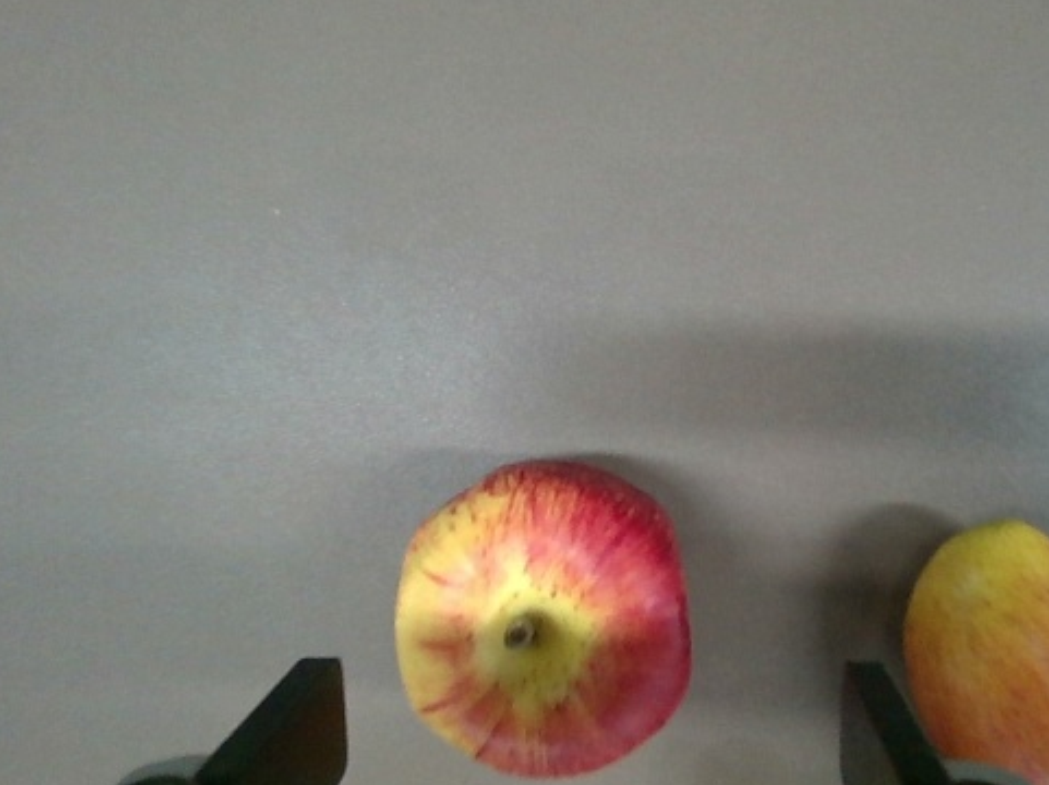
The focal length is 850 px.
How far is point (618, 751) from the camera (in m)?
0.184
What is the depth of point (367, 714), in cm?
24.2
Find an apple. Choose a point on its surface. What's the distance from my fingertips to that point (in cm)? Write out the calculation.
Where the fingertips would meet: pixel (592, 708), depth ≈ 16.4 cm
Apple: pixel (544, 642), depth ≈ 18.1 cm
Forward = object depth − fingertip depth = 18.1 − 16.4 = 1.7 cm
Right of the fingertips ≈ -1.1 cm
Down from the fingertips ≈ -0.8 cm
Straight-line distance = √(forward² + right² + down²) = √(1.7² + (-1.1)² + (-0.8)²) = 2.2 cm
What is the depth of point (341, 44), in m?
0.240
